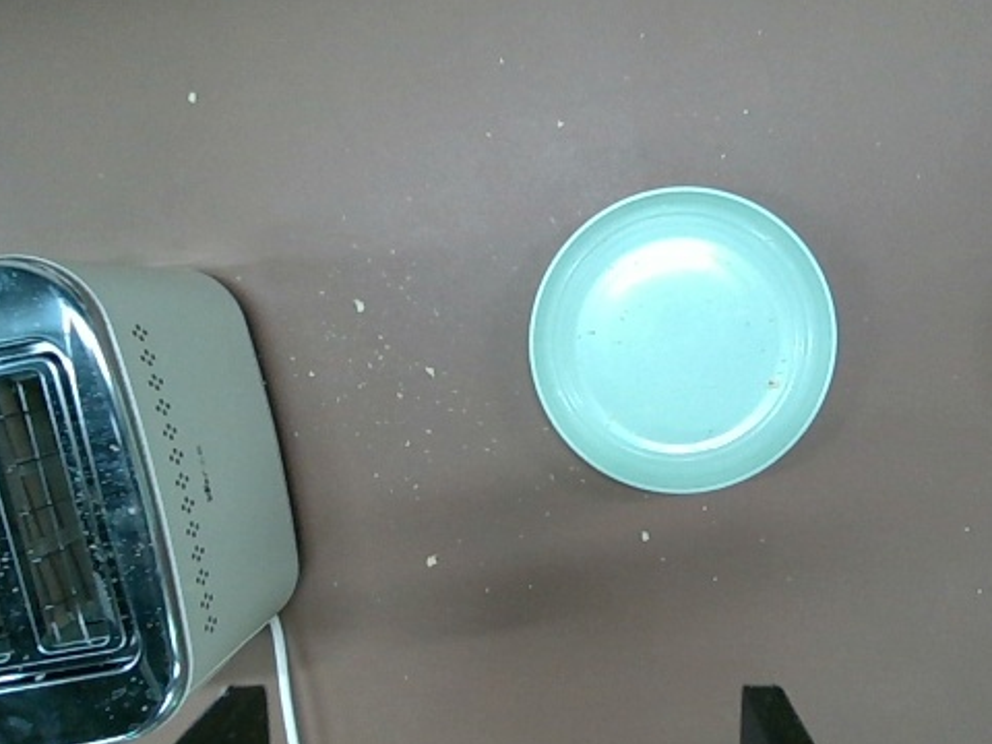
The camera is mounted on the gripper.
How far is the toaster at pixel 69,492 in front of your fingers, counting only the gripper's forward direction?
Depth-wise, along the approach, the toaster at pixel 69,492 lies in front of the fingers by 24.0 centimeters.
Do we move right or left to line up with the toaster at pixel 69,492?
Relative to my fingers, the toaster at pixel 69,492 is on my left.
